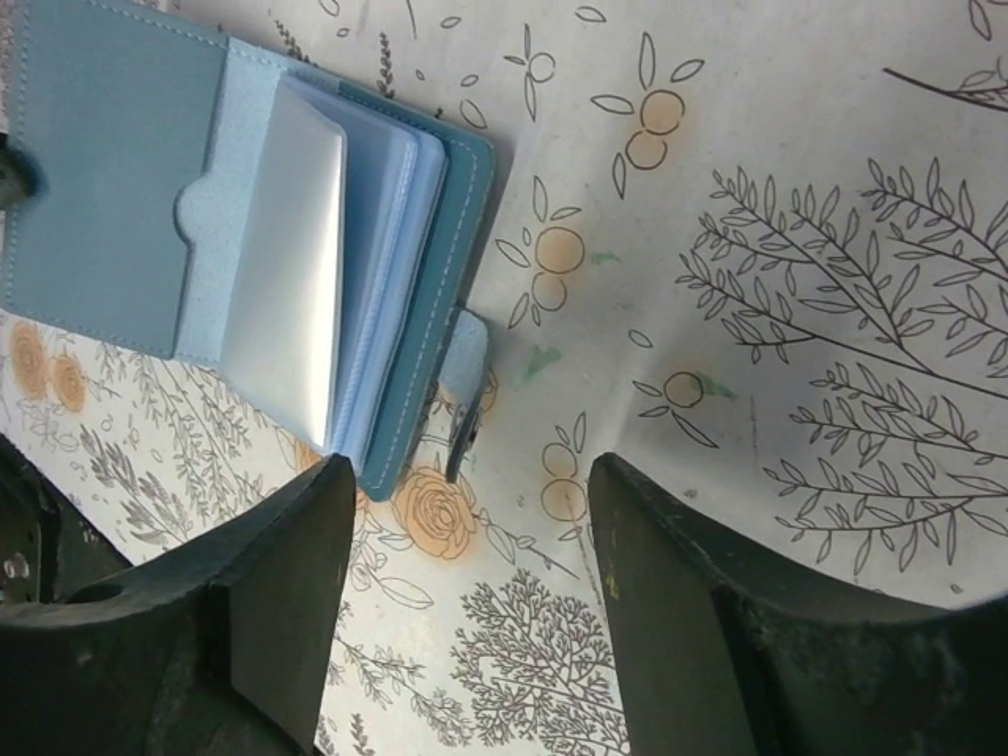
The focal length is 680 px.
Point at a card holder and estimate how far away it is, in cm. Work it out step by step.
Pixel: (243, 232)
Opposite edges: (161, 356), (284, 58)
Apparent size = √((284 − 161)² + (356 − 58)²) = 322 px
Actual size ≈ 10.4 cm
Distance = focal length × actual size / apparent size = 680 × 10.4 / 322 = 22.0 cm
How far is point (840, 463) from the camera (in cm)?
13.2
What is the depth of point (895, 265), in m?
0.122
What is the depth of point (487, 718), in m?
0.195
